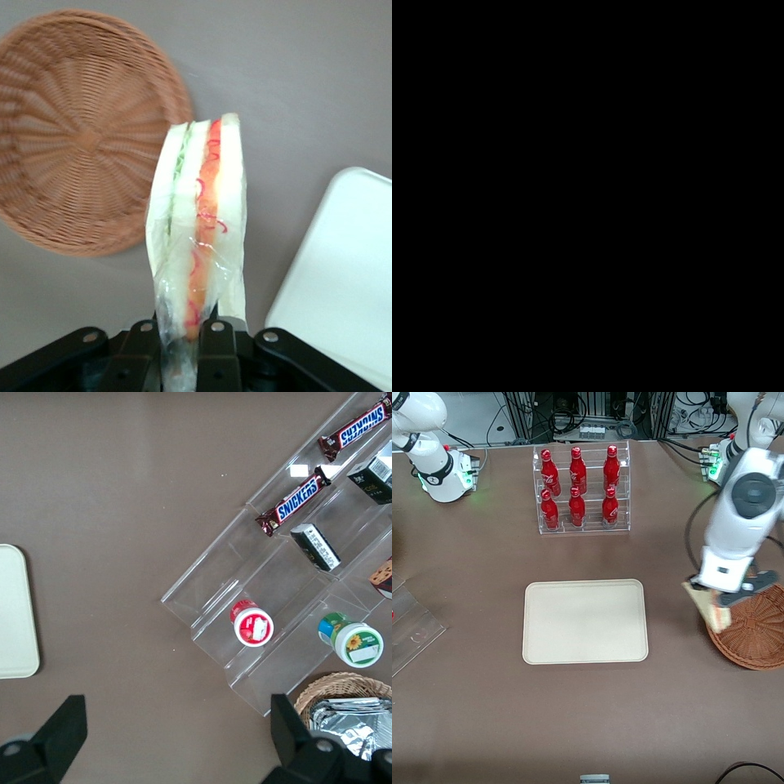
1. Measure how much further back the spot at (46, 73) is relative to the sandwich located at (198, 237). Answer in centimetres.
29.4
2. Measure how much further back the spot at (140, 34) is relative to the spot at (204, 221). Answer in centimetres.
22.2
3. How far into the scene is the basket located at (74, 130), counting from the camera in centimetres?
43.6
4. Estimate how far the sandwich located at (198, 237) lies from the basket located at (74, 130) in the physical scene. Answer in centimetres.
35.6
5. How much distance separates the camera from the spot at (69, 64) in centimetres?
42.7
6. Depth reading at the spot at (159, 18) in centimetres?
41.7
